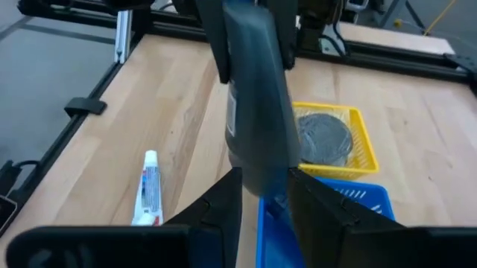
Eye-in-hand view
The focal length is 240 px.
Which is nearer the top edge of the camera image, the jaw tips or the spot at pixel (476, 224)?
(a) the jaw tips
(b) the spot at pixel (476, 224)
(a) the jaw tips

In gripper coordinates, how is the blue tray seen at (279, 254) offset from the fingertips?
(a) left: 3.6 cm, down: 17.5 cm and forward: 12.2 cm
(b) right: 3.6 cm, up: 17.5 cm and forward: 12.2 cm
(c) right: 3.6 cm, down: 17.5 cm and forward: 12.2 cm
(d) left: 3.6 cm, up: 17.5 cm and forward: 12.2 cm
(c) right: 3.6 cm, down: 17.5 cm and forward: 12.2 cm

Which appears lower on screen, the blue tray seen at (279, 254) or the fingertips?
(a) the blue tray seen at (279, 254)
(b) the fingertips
(a) the blue tray seen at (279, 254)

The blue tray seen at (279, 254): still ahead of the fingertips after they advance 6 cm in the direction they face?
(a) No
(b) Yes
(b) Yes

